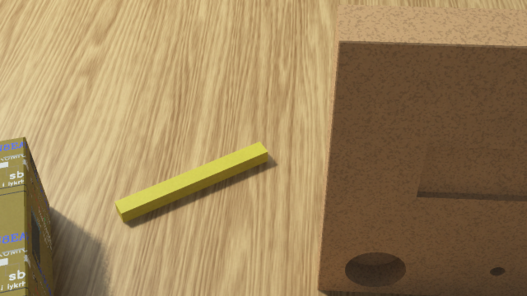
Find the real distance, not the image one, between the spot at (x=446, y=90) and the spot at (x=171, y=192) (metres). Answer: 0.17
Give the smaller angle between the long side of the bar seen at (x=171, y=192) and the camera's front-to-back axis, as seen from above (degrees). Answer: 60
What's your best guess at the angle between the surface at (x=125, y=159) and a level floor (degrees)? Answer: 0
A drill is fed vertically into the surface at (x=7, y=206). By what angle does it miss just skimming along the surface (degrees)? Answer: 90
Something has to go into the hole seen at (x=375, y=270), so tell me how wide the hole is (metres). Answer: 0.03
